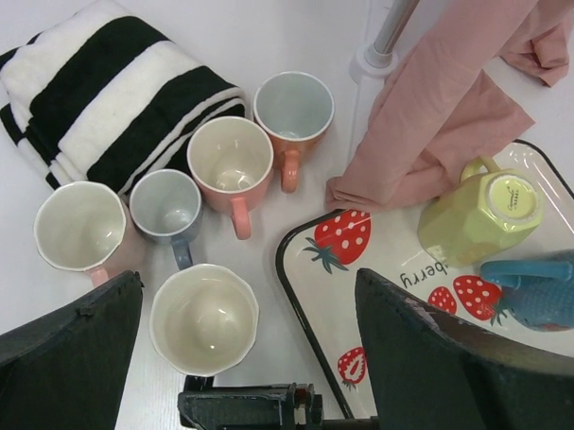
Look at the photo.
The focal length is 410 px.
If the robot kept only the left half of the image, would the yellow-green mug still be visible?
No.
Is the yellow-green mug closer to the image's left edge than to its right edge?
No.
